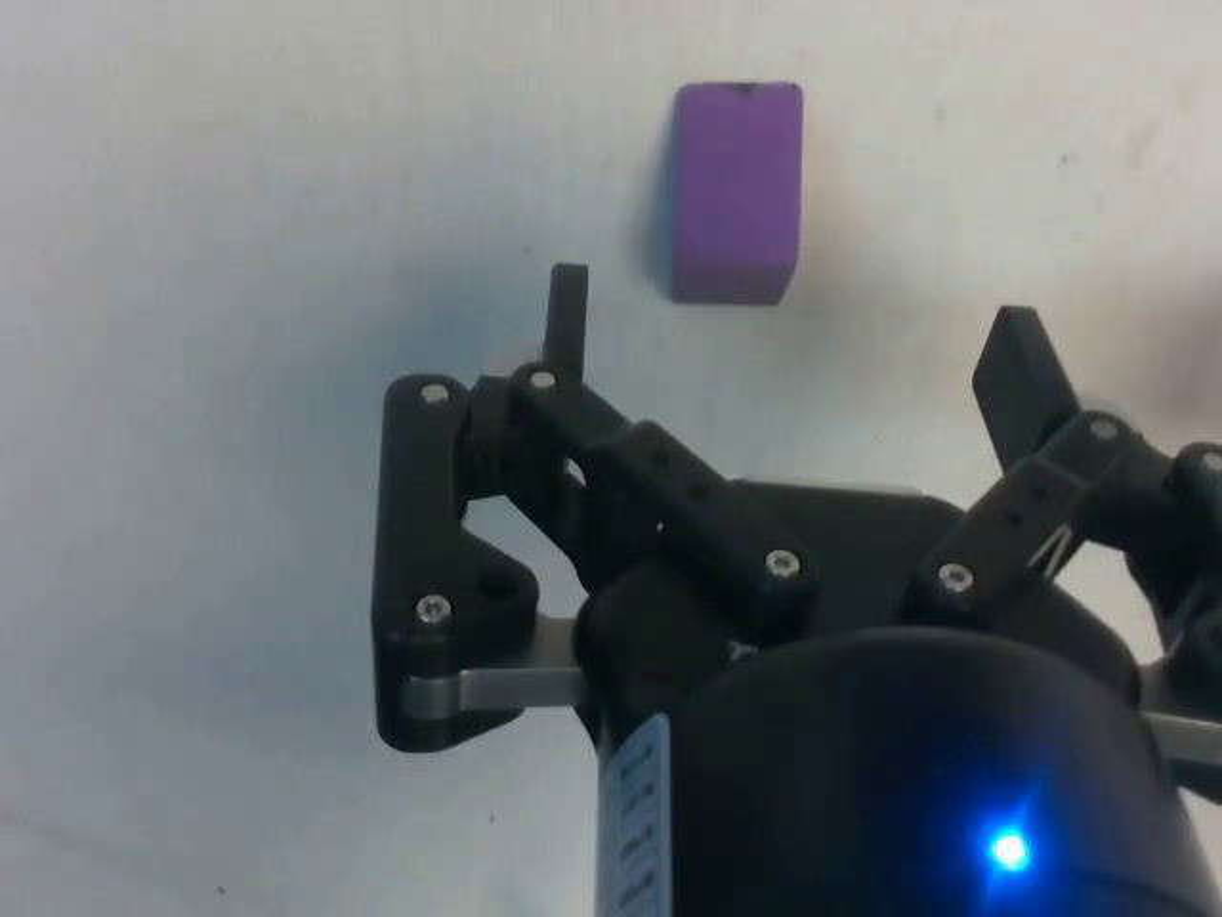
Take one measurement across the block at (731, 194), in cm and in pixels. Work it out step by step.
Actual size ≈ 5.6 cm
Opposite edges: (729, 304), (735, 83)
Size in the image = √((735 − 729)² + (304 − 83)²) = 221 px
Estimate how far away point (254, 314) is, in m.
0.31
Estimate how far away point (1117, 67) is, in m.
0.27
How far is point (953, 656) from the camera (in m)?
0.12
